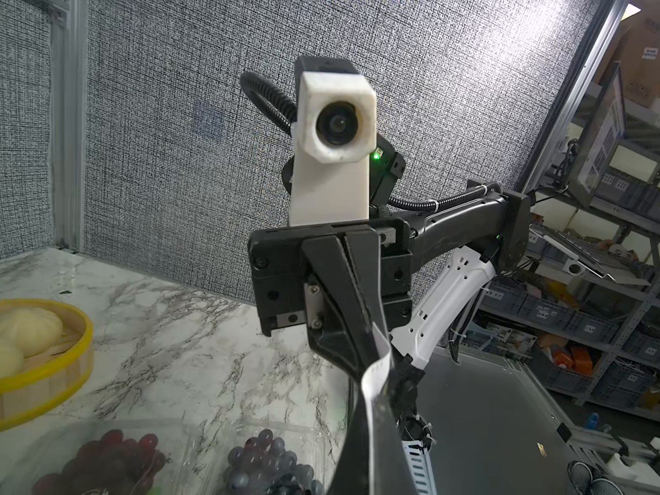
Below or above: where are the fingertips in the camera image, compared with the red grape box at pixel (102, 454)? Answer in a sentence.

The fingertips appear above the red grape box at pixel (102, 454) in the camera image.

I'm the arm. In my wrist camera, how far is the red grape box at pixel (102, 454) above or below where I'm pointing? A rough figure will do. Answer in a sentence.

Move 20 cm down.

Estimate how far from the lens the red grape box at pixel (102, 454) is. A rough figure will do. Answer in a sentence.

It's about 27 cm away.

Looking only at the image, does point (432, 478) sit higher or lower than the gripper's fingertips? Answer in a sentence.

In the image, point (432, 478) appears lower than the gripper's fingertips.

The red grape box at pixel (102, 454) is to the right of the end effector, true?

no

